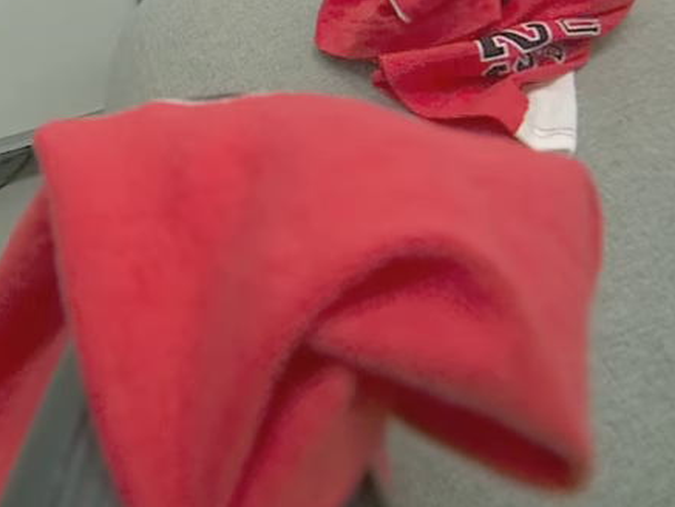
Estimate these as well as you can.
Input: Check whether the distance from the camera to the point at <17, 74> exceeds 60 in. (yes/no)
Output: No.
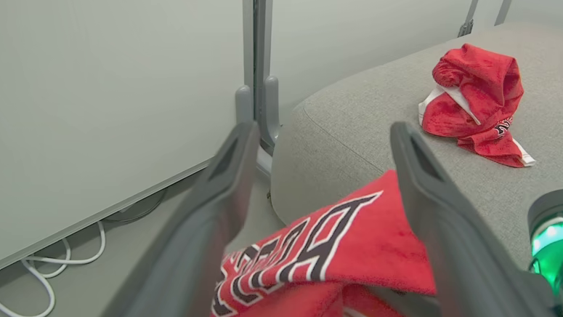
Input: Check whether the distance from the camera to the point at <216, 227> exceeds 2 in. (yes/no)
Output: Yes.
